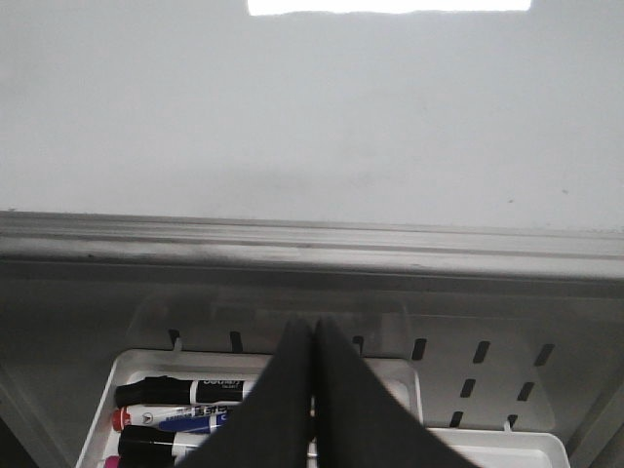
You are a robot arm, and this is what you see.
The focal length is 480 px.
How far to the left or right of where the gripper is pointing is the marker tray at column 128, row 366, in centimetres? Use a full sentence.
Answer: The side-to-side move that centers the gripper on the marker tray at column 128, row 366 is 12.5 cm to the left.
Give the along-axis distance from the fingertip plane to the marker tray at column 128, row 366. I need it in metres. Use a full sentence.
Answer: Measured along the approach axis, the fingertips are short of the marker tray at column 128, row 366 by 0.174 m.
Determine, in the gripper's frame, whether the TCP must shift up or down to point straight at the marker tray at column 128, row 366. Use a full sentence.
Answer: In the gripper's own frame, pointing straight at the marker tray at column 128, row 366 requires the gripper to move down.
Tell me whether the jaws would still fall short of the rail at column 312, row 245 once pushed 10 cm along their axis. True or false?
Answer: False.
